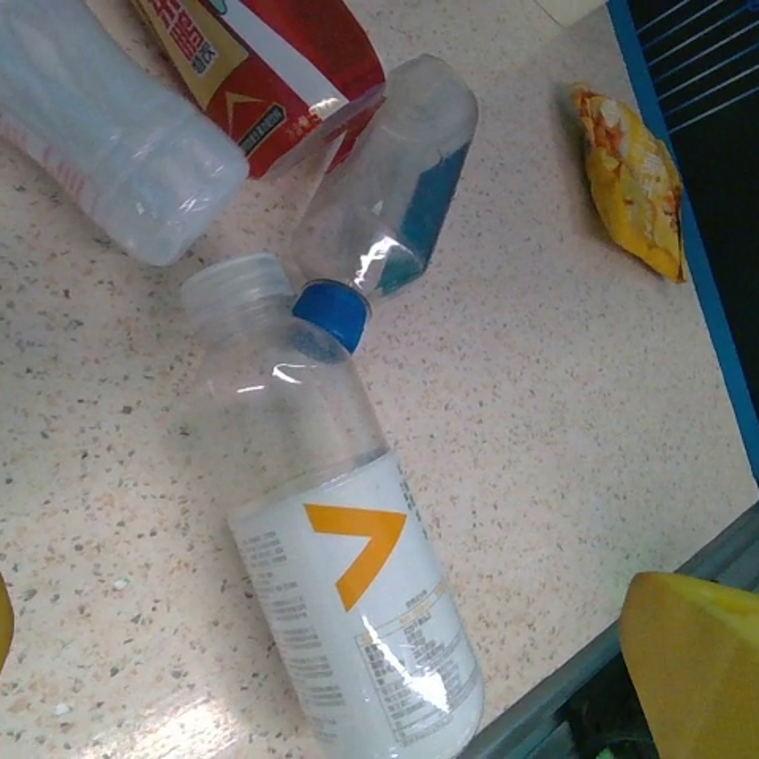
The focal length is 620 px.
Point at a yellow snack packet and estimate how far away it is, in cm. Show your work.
Pixel: (633, 174)
Opposite edges: (615, 100), (655, 269)
Apparent size = √((655 − 615)² + (269 − 100)²) = 174 px
Physical size ≈ 13.3 cm
Distance = focal length × physical size ÷ apparent size = 620 × 13.3 ÷ 174 = 47.4 cm
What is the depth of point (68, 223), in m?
0.232
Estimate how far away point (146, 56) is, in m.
0.267
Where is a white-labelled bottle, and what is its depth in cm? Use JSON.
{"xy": [32, 67], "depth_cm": 18.2}
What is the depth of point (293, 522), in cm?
19.9
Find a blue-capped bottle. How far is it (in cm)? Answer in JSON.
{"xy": [366, 236], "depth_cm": 25.0}
